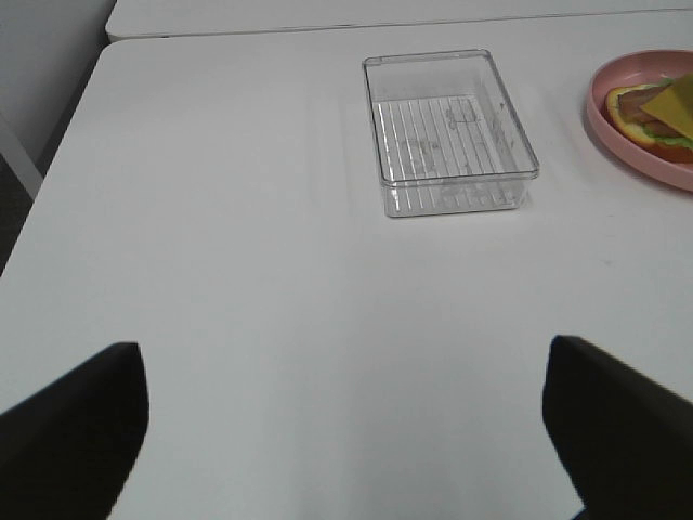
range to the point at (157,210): 19 inches.
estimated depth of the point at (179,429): 14 inches.
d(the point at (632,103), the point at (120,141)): 20 inches.
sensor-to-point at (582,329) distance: 16 inches.
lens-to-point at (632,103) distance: 21 inches.
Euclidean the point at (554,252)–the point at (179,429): 13 inches.
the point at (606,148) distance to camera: 21 inches.
